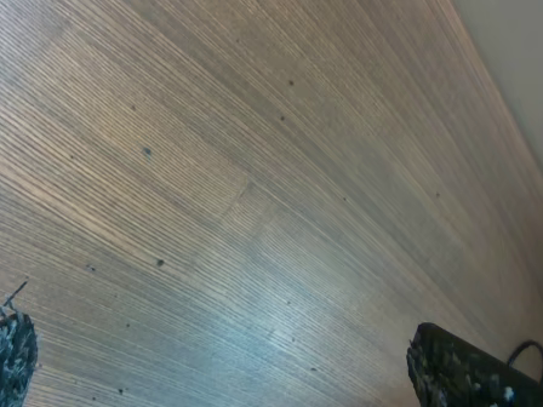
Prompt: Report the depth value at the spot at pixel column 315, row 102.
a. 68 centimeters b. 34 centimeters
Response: b

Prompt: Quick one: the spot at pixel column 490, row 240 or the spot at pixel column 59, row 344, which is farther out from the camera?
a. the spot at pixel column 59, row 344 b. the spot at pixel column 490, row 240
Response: b

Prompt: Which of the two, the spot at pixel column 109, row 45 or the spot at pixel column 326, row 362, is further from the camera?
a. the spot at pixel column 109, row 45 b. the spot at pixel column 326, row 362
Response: b

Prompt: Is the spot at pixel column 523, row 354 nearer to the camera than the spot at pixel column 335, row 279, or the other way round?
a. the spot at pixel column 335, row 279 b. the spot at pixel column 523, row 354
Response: a

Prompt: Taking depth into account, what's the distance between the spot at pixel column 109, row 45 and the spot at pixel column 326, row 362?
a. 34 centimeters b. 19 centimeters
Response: a

